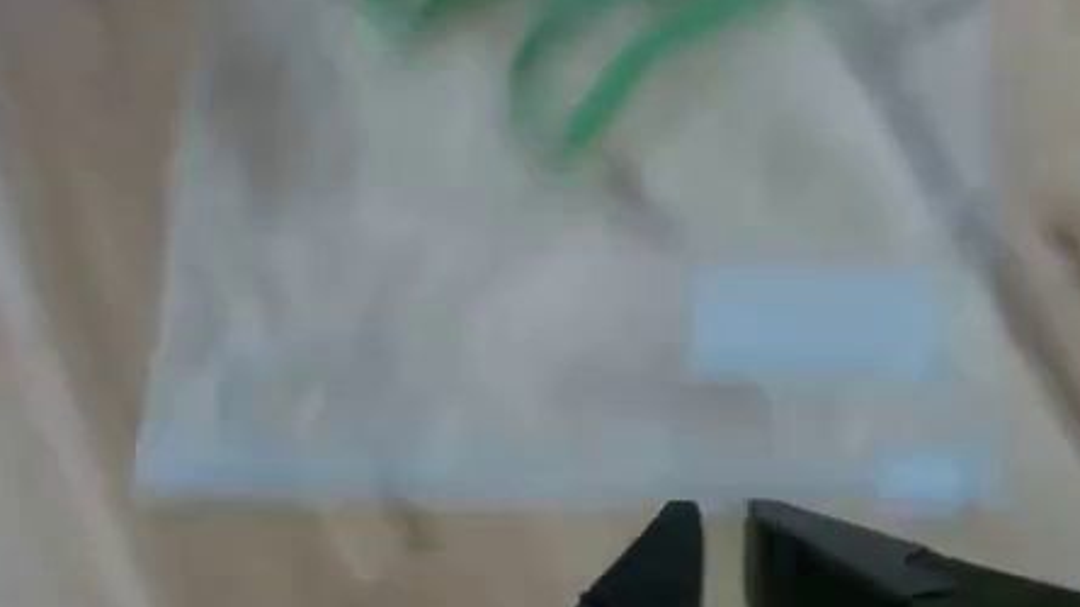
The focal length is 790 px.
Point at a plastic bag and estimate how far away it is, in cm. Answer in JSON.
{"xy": [472, 326], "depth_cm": 15.5}
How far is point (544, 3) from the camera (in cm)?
16.1
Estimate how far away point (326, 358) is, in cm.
15.6
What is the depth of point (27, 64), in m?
0.167
